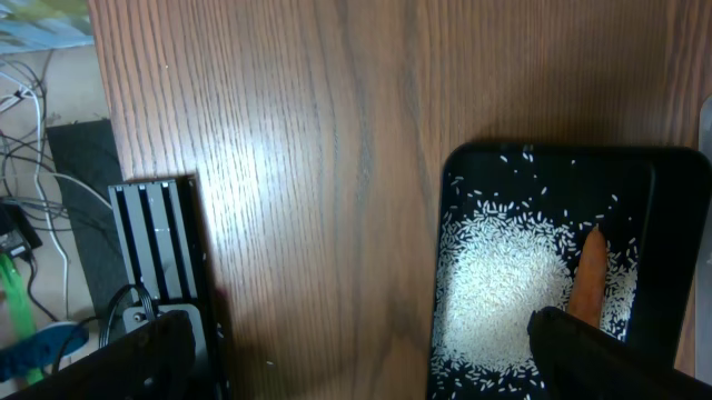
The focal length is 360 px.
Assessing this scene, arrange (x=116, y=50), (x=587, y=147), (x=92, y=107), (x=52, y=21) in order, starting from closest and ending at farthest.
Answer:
1. (x=587, y=147)
2. (x=116, y=50)
3. (x=52, y=21)
4. (x=92, y=107)

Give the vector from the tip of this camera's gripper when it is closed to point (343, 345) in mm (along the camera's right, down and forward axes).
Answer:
(-13, 99, 238)

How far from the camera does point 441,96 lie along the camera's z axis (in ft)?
0.940

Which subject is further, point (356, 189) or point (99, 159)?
point (99, 159)

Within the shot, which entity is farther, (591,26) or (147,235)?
(147,235)

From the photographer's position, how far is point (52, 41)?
836 millimetres

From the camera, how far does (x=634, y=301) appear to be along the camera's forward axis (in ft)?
0.997

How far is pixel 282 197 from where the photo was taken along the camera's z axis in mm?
309

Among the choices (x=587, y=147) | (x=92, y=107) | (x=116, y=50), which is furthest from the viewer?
(x=92, y=107)

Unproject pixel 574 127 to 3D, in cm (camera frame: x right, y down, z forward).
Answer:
(17.1, -5.9, 28.5)

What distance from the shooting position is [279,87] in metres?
0.292

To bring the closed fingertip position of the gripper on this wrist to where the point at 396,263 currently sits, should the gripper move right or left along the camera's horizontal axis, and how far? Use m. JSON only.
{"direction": "right", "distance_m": 0.034}

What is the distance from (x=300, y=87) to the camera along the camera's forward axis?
11.46 inches

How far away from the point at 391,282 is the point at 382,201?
0.240 ft

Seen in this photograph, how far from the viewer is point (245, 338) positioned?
337 mm

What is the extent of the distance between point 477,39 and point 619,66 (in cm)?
11.0

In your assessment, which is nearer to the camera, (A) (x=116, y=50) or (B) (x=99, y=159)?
(A) (x=116, y=50)

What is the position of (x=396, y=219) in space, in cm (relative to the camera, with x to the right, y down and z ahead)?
(3.2, 1.6, 30.8)

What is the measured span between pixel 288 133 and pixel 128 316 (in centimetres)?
20.5

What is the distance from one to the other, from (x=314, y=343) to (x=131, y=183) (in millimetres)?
211

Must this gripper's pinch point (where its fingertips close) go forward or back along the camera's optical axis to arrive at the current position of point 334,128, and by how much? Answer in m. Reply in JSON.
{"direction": "forward", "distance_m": 0.201}

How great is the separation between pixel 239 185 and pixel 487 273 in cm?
22.5

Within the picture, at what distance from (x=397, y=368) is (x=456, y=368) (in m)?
0.054

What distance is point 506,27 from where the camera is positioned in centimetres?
27.4

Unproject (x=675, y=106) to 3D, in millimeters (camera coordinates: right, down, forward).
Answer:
(246, -74, 277)

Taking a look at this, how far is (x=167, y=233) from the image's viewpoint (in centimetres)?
30.3

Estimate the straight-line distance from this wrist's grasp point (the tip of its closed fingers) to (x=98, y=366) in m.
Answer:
0.056
